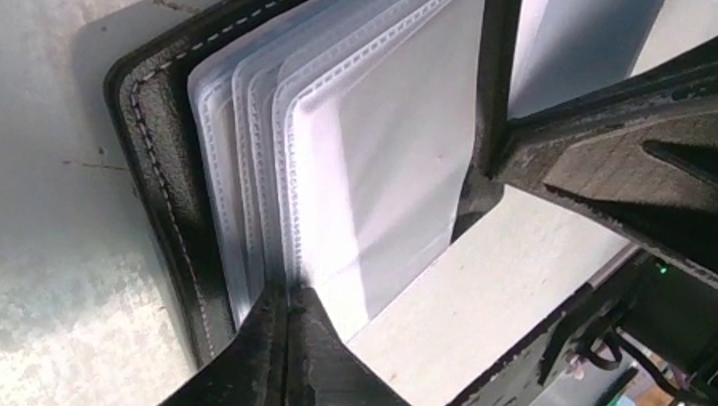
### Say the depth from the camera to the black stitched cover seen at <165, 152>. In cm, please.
Looking through the camera, the black stitched cover seen at <165, 152> is about 11.3cm away.

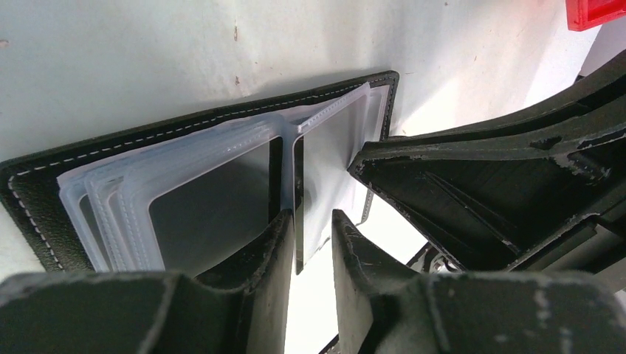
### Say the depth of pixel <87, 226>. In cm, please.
Looking through the camera, pixel <87, 226> is about 8.7cm away.

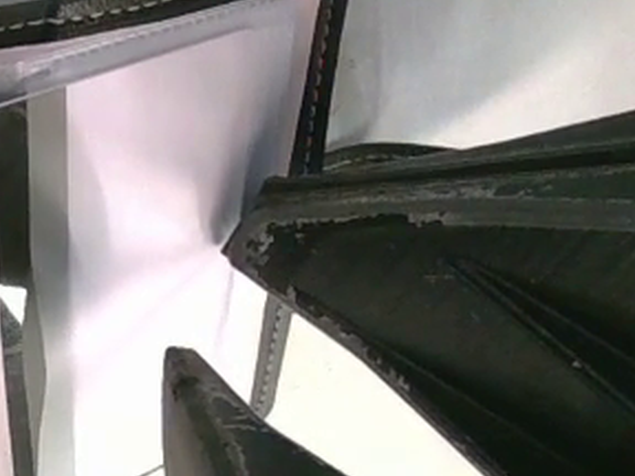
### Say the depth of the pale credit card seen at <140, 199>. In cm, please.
Looking through the camera, the pale credit card seen at <140, 199> is about 14.9cm away.

